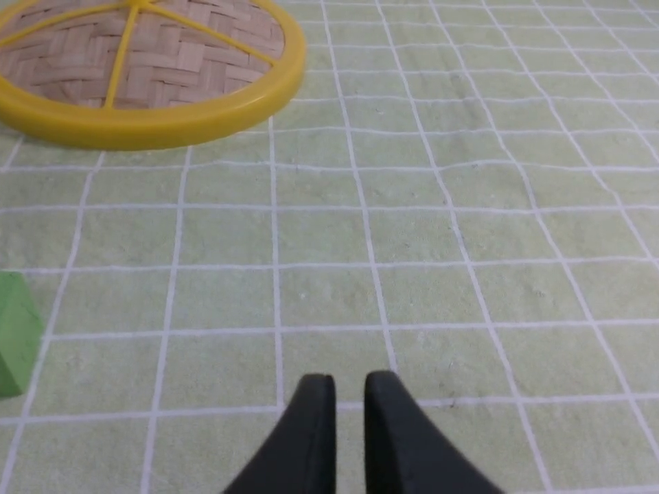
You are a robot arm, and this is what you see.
How far off is the point at (577, 146) from whoever took this picture in cm? Digits only. -> 39.2
How far does the point at (571, 76) lie from the point of view of this shot in cm? Digits only. -> 46.0
Distance of the point at (382, 446) relative to the point at (283, 47) in cm? Digits only. -> 38.1
Range to the point at (263, 407) in cm? Digits only. -> 24.4
Work out how far the point at (421, 137) is from the camera's viewpoint. (in cm) Digits only. -> 39.1
How do the point at (283, 47) and the point at (354, 333) compare, which is closer to the camera? -> point at (354, 333)
Can you estimate how far the point at (263, 407) is from the point at (577, 146) in cm? Digits only. -> 26.5
Based on this photo, what's the distance between the point at (571, 76) and the point at (421, 137) in cm? Digits only. -> 14.8
